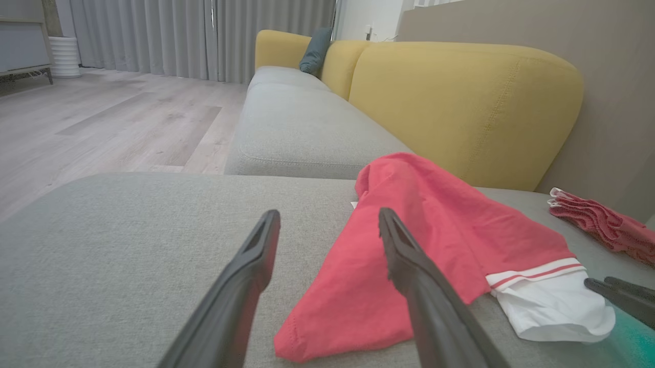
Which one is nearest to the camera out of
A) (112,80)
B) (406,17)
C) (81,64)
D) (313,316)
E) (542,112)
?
(313,316)

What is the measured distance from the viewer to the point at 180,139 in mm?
1434

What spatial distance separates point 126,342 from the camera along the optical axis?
17.2 centimetres

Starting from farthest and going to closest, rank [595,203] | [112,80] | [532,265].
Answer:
[112,80] > [595,203] > [532,265]

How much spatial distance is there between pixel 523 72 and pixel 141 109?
2.254m

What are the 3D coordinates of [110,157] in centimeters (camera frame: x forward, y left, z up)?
(113.8, 101.8, 18.1)

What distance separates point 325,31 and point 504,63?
1971 millimetres

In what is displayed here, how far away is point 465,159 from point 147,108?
7.067ft

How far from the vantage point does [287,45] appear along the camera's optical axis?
246.9 cm

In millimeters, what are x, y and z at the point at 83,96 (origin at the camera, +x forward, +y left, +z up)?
(1891, 1938, 792)

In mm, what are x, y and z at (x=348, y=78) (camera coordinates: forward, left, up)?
(1628, -140, 768)

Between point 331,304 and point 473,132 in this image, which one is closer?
point 331,304

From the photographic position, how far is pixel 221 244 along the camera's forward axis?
0.267 m

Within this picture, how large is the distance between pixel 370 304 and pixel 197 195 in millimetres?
274

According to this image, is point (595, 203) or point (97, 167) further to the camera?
point (97, 167)

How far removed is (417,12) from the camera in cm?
143.1

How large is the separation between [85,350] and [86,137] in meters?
1.633

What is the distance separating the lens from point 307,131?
2.336ft

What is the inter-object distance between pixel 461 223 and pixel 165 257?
14.17 inches

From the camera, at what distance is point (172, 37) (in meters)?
2.978

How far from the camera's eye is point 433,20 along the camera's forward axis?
1.287 metres

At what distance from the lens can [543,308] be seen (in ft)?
0.724

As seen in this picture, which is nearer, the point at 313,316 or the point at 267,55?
the point at 313,316
